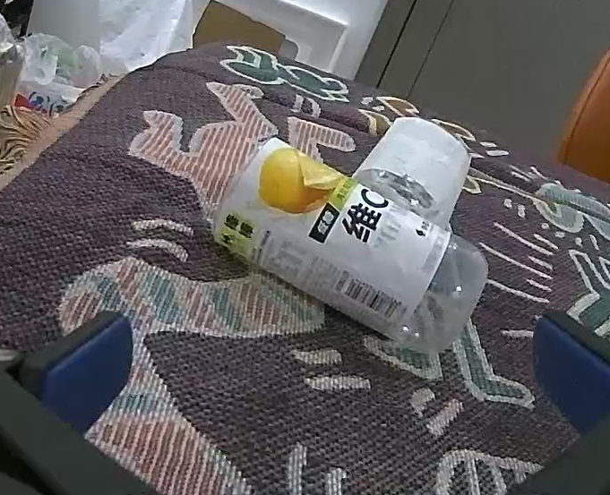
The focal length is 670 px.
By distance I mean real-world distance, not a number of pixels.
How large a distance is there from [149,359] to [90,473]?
0.200m

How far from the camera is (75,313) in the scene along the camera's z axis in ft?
0.872

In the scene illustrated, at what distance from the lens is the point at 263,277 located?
0.336 meters

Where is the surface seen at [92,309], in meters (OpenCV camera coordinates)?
(-0.090, 0.028, 0.272)

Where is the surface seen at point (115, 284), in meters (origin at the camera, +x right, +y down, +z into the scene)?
(-0.084, 0.018, 0.289)

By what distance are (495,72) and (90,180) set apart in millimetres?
1667

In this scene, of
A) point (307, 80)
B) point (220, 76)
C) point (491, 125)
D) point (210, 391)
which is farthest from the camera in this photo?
point (491, 125)

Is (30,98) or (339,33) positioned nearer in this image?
(30,98)

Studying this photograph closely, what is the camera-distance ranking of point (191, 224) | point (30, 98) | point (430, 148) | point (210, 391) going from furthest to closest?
point (30, 98)
point (430, 148)
point (191, 224)
point (210, 391)

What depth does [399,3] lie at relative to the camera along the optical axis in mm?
1725

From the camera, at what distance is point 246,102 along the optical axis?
52.1 cm

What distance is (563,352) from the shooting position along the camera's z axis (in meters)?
0.128

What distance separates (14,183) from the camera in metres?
0.327

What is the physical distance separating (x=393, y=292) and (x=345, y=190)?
0.054 metres

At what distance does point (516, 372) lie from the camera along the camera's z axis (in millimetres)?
350

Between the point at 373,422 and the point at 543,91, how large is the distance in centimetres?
176.2

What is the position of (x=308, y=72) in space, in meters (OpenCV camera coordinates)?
(0.003, -0.174, 0.651)

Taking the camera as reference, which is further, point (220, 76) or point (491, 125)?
point (491, 125)

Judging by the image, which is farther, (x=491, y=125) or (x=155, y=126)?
(x=491, y=125)

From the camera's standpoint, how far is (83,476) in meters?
0.069

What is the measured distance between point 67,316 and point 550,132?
186.4cm

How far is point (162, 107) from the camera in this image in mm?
458

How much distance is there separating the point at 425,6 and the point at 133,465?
1.725m
